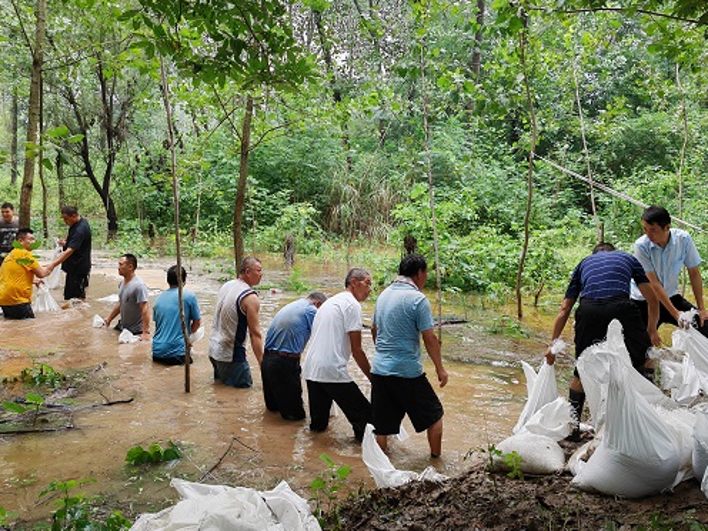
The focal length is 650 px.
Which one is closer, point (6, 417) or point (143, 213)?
point (6, 417)

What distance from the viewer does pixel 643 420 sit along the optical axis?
3197 millimetres

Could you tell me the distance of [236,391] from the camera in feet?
21.2

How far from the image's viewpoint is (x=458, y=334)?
30.2 feet

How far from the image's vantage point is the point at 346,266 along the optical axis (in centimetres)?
1551

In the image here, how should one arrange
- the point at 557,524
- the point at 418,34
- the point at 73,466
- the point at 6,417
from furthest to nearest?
the point at 418,34 > the point at 6,417 > the point at 73,466 > the point at 557,524

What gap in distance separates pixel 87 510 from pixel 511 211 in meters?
15.2

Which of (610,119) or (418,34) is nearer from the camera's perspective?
(418,34)

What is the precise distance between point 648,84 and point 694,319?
6.61 meters

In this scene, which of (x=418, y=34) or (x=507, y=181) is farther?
(x=507, y=181)

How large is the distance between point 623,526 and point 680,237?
3.10 m

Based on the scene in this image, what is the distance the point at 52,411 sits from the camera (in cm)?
545

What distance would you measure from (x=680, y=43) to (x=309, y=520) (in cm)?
495

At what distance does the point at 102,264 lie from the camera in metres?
15.5

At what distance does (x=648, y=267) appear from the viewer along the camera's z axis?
17.5 feet

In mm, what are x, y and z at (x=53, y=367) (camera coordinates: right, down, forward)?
(-3168, 1078, 6921)

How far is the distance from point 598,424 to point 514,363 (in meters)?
3.92

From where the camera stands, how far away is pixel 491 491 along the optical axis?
11.9ft

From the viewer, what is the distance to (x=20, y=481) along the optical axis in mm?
4148

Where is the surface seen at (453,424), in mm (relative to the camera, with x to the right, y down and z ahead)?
(876, 1404, 5676)

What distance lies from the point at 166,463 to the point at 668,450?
3194 mm

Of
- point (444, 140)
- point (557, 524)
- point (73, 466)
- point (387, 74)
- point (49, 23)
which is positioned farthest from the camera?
point (444, 140)

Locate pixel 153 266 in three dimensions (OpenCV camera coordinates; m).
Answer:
(-4.83, 0.02, 15.76)
